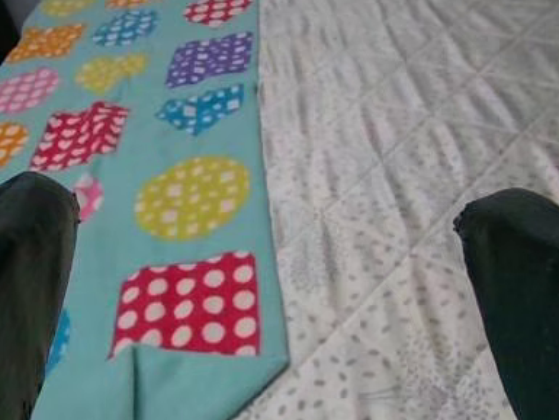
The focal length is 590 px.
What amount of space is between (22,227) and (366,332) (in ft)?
1.373

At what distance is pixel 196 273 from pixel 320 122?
0.250m

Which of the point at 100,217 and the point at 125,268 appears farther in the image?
the point at 100,217

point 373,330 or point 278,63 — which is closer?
point 373,330

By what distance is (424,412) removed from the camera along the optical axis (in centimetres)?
41.7

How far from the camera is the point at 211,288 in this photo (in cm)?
52.4

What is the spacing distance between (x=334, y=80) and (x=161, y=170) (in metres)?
0.250

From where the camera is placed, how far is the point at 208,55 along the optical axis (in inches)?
34.03

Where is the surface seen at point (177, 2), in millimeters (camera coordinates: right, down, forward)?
(-183, -373, 1038)

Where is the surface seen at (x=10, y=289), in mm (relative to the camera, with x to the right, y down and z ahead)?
(-32, 10, 69)

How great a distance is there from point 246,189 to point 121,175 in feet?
0.525

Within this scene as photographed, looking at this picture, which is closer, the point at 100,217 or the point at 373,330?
the point at 373,330

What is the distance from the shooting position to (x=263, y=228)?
56.9 centimetres

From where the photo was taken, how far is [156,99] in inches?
31.24

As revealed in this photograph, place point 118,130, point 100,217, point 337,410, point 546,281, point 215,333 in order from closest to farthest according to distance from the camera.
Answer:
1. point 546,281
2. point 337,410
3. point 215,333
4. point 100,217
5. point 118,130

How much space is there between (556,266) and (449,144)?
0.561 metres

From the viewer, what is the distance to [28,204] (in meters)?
0.081

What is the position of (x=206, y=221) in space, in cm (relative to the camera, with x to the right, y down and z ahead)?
(-7.3, 1.2, 59.1)

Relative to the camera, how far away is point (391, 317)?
477 mm

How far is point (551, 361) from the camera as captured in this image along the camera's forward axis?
83 millimetres

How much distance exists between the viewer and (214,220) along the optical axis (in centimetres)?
59.1

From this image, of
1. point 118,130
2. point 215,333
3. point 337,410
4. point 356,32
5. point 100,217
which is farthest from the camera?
point 356,32

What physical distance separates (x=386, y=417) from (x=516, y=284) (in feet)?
1.163
